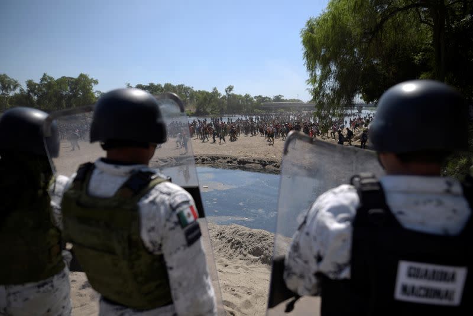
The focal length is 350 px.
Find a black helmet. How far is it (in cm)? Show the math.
Location: (420, 119)
Edges: (370, 124), (467, 114)
Size in pixels = sqrt((467 - 370)**2 + (124 - 114)**2) = 98 px
Physical size ~ 26.0 cm
Depth = focal length * physical size / size in pixels = 350 * 26.0 / 98 = 92.9 cm
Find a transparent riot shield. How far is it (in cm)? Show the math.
Location: (71, 147)
Edges: (70, 269), (71, 108)
Size in pixels = sqrt((71 - 70)**2 + (269 - 108)**2) = 161 px
Physical size ~ 52.3 cm
Depth = focal length * physical size / size in pixels = 350 * 52.3 / 161 = 113.7 cm
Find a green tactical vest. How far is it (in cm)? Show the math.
Location: (114, 242)
Edges: (80, 166), (146, 309)
Size in pixels = sqrt((146 - 80)**2 + (309 - 166)**2) = 157 px
Physical size ~ 44.2 cm
Depth = focal length * physical size / size in pixels = 350 * 44.2 / 157 = 98.5 cm
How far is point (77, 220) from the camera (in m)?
1.001
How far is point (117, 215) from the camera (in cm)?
97.2
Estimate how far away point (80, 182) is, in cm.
101.6
